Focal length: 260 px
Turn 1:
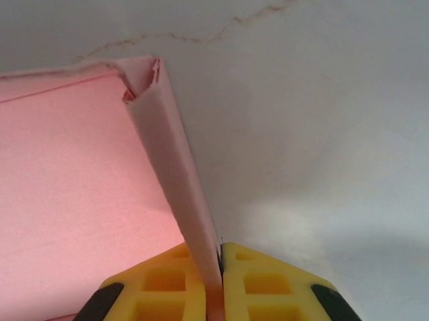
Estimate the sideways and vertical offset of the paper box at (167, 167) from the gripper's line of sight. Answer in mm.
The move is 11 mm left and 46 mm up.
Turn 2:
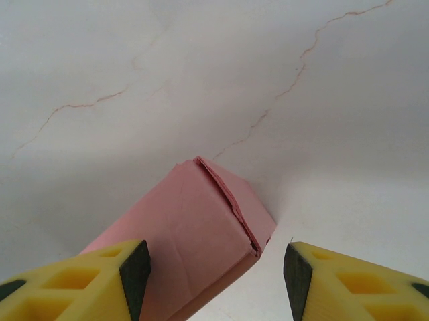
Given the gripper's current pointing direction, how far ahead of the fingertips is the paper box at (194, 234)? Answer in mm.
It's 9 mm.
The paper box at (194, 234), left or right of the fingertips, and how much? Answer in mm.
My estimate is 9 mm left.
